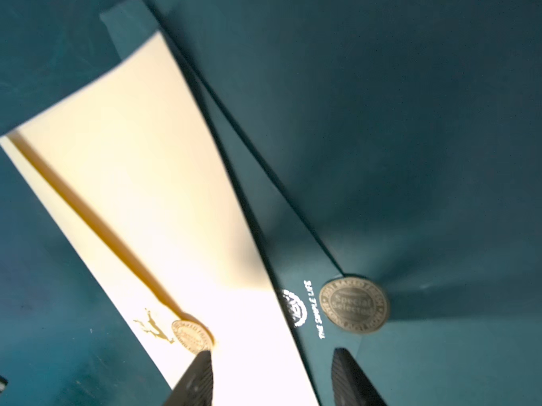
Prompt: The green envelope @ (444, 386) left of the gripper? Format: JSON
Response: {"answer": false}

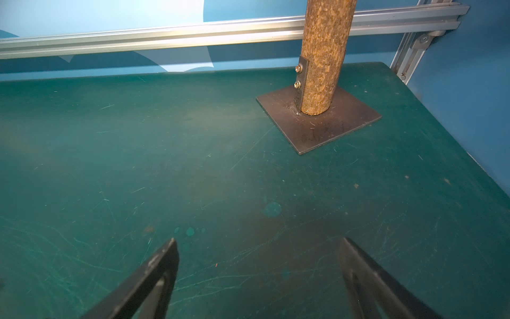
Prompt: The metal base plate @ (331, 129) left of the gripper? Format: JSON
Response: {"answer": false}

